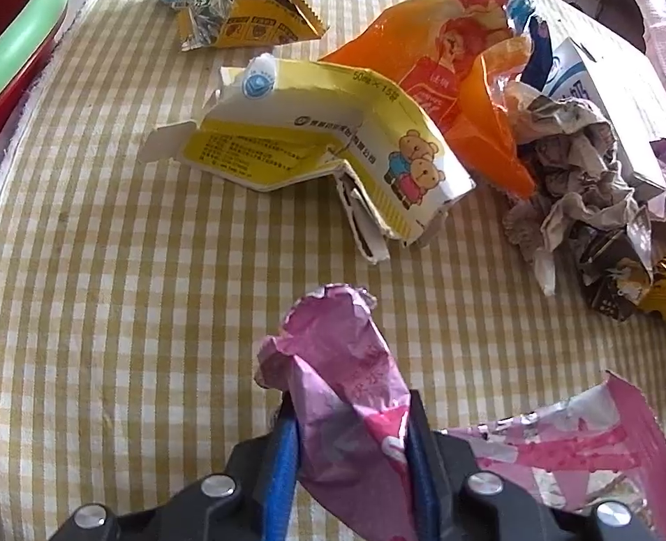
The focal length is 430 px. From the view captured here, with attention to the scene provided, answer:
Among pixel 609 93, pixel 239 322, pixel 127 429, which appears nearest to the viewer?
pixel 127 429

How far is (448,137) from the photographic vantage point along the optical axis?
174 millimetres

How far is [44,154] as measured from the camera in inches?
6.32

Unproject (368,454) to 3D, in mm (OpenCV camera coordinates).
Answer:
(9, 46, 101)

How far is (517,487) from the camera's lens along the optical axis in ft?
0.235

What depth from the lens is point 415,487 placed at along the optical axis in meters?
0.085

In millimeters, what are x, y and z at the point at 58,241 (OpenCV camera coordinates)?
(-112, -14, 150)

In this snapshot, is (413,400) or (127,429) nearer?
(413,400)

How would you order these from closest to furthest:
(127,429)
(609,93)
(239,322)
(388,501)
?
(388,501) → (127,429) → (239,322) → (609,93)

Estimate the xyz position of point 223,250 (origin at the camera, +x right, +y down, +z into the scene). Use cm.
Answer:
(-4.3, -0.8, 16.6)

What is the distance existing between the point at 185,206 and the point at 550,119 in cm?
16.0

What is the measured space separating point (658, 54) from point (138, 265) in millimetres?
890

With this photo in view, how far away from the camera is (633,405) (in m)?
0.105

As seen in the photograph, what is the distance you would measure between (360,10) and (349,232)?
17.0 centimetres

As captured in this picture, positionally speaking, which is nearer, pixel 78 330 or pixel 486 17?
pixel 78 330

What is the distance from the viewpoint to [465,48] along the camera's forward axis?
0.171 metres

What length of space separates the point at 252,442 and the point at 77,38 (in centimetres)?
23.5

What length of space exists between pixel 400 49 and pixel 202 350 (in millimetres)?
155

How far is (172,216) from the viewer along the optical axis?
6.54 inches

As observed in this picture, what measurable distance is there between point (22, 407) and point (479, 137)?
212 millimetres

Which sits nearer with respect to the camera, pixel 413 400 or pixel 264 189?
pixel 413 400

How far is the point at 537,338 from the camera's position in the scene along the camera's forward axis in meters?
0.188

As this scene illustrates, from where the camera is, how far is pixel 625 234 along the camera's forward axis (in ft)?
0.584
